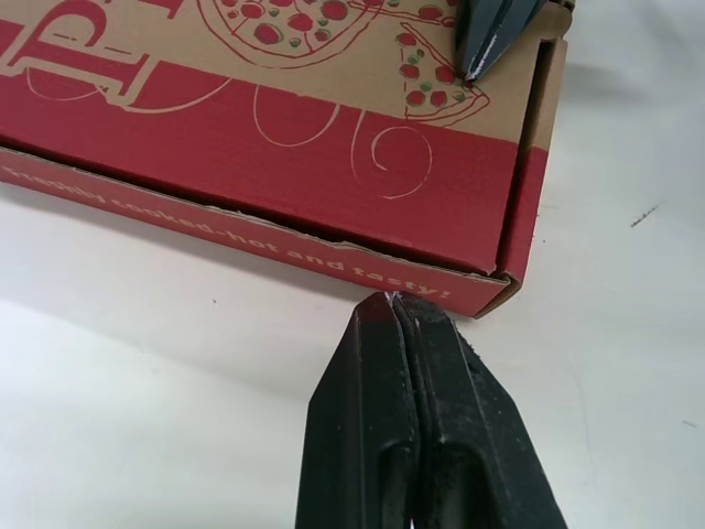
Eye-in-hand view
The camera is separated from the point at (391, 363) by 7 cm.
Measured from the camera, the point at (303, 125) is 15 cm away.
The point at (247, 19) is at a depth of 17 cm.
Taking depth into account, the point at (288, 65) and the point at (496, 77) are 8 cm apart.
